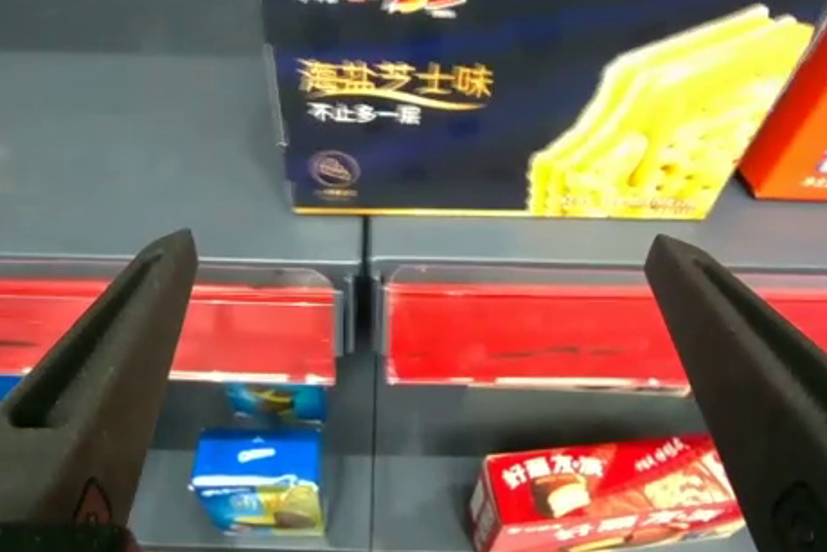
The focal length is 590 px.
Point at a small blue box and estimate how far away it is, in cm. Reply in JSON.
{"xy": [256, 475], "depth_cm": 44.2}
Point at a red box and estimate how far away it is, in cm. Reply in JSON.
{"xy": [569, 502], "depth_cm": 44.4}
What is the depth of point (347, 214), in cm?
23.0
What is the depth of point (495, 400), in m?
0.60
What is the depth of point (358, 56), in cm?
17.8
